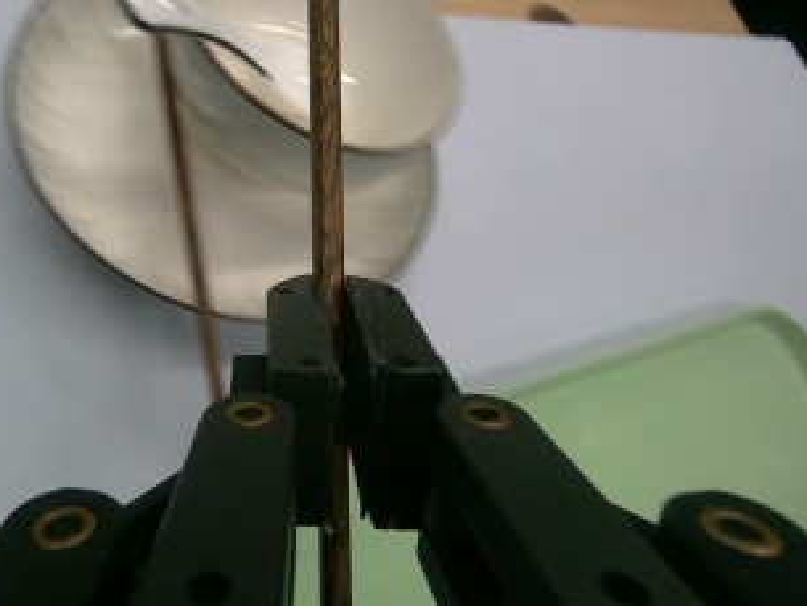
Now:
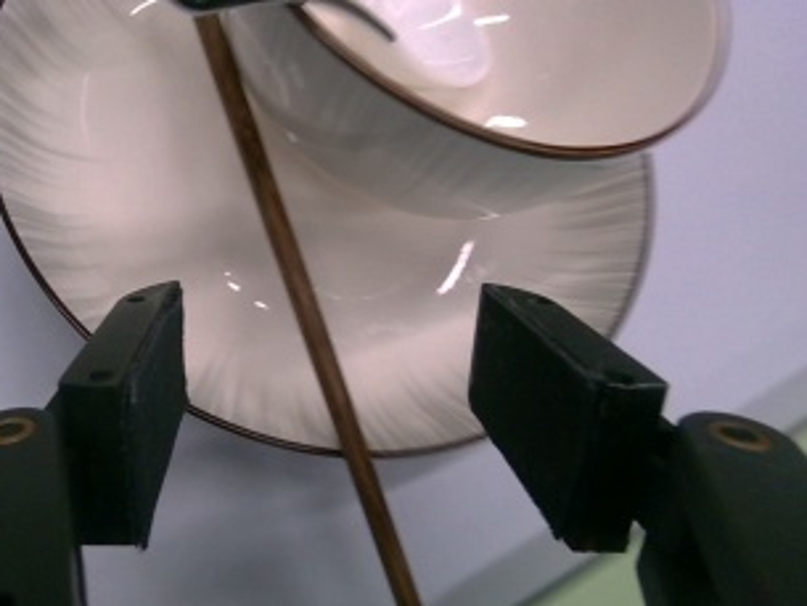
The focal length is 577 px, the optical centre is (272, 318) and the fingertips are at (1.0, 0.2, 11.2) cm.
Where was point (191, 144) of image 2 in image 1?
[142, 125]
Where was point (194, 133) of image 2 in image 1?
[145, 119]
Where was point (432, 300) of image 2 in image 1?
[281, 254]
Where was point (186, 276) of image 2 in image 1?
[124, 207]
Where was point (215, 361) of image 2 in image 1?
[129, 254]
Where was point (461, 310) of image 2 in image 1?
[301, 263]
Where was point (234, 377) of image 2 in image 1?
[139, 264]
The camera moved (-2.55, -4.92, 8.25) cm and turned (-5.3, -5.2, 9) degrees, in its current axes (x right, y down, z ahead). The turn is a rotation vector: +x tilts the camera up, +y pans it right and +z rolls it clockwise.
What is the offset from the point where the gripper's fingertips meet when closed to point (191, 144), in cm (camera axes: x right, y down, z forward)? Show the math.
Same point in image 1: (142, 125)
Lens distortion: small
With the camera's turn undone = (142, 125) rotated by (5.3, 5.2, -9) degrees = (159, 87)
Shift in y = 87 − 144 = -57 px
Pixels from centre = 87 − 318 = -231 px
Depth = (focal length × move down − pixels from centre × move ahead) ÷ shift = (577 × (-4.92) − (-231) × 8.25) ÷ (-57) = (-2838.84 − (-1905.75)) ÷ (-57) = -933.09 ÷ (-57) = 16.4 cm
Right of the camera = (x − centre x) × depth ÷ focal length = (191 − 272) × 16.4 ÷ 577 = -2.3 cm
Down from the camera = (y − centre y) × depth ÷ focal length = (144 − 318) × 16.4 ÷ 577 = -4.9 cm
Offset = (right, down, depth) − fingertips = (-2.3, -4.9, 16.4) − (1.0, 0.2, 11.2) = (-3.3, -5.1, 5.2) cm
Between the fingers? no
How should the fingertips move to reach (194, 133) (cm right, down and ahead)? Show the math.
Same point in image 1: (145, 119)
Lens distortion: small
With the camera's turn undone = (145, 119) rotated by (5.3, 5.2, -9) degrees = (161, 81)
Shift in y = 81 − 133 = -52 px
Pixels from centre = 81 − 318 = -237 px
Depth = (focal length × move down − pixels from centre × move ahead) ÷ shift = (577 × (-4.92) − (-237) × 8.25) ÷ (-52) = (-2838.84 − (-1955.25)) ÷ (-52) = -883.59 ÷ (-52) = 17.0 cm
Right of the camera = (x − centre x) × depth ÷ focal length = (194 − 272) × 17.0 ÷ 577 = -2.3 cm
Down from the camera = (y − centre y) × depth ÷ focal length = (133 − 318) × 17.0 ÷ 577 = -5.5 cm
Offset = (right, down, depth) − fingertips = (-2.3, -5.5, 17.0) − (1.0, 0.2, 11.2) = (-3.3, -5.7, 5.8) cm
Between the fingers? no
